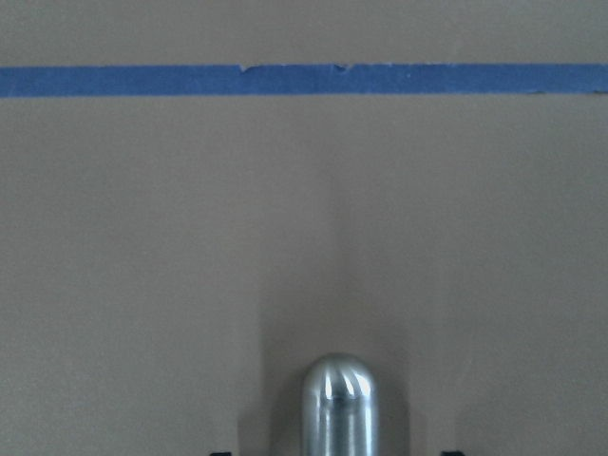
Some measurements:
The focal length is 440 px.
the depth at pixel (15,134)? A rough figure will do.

14 cm

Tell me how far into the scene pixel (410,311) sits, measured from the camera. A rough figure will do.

15 cm

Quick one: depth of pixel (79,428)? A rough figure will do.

15 cm

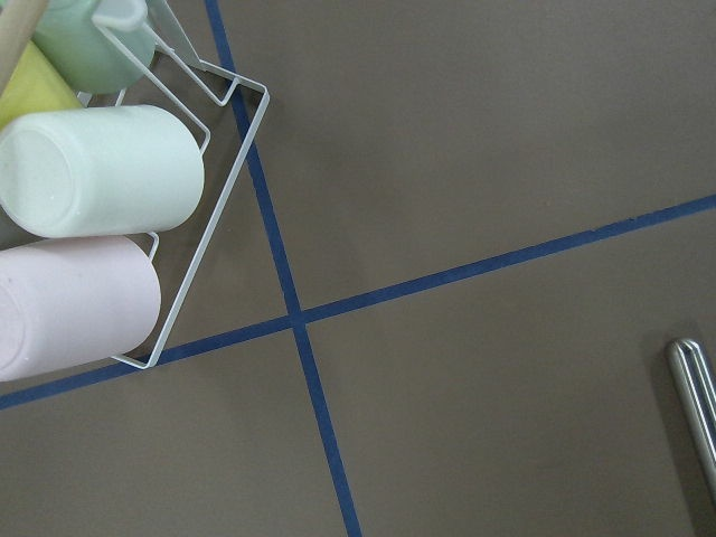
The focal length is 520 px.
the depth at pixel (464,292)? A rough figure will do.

39 cm

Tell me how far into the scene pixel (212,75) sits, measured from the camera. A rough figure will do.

40 cm

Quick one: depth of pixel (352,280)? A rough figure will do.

39 cm

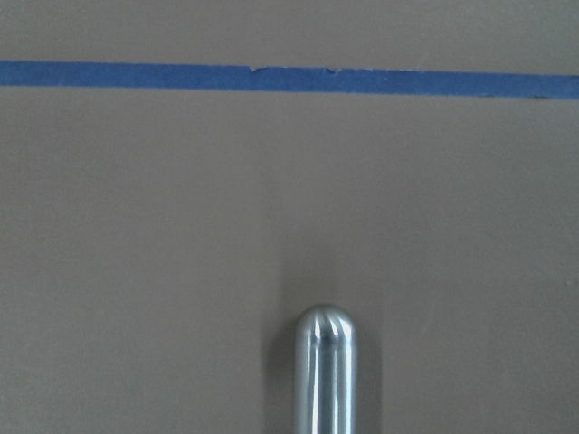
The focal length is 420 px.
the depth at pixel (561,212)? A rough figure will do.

18 cm

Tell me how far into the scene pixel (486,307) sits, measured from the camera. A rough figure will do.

18 cm

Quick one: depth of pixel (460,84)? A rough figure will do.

17 cm

